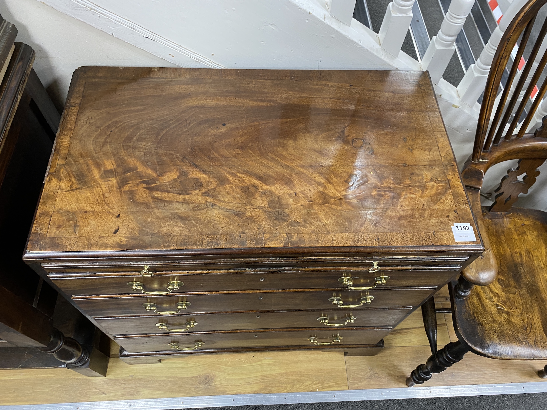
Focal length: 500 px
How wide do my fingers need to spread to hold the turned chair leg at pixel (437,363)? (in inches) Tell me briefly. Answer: The turned chair leg at pixel (437,363): about 2.0 in.
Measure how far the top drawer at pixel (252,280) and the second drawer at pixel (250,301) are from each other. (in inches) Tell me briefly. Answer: Just about 4.5 in.
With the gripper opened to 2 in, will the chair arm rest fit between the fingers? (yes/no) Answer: No
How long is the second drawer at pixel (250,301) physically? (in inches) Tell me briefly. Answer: around 30.9 in
